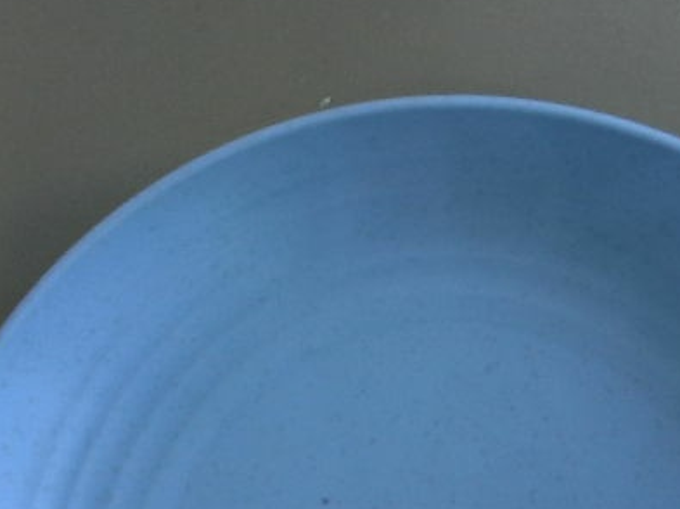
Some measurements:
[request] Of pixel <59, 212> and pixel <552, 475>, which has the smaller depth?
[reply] That would be pixel <552, 475>.
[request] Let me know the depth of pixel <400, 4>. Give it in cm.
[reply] Approximately 19.7 cm.
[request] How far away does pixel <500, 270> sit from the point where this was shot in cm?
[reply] About 17.9 cm from the camera.
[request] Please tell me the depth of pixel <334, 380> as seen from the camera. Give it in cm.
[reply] 18.5 cm or so.
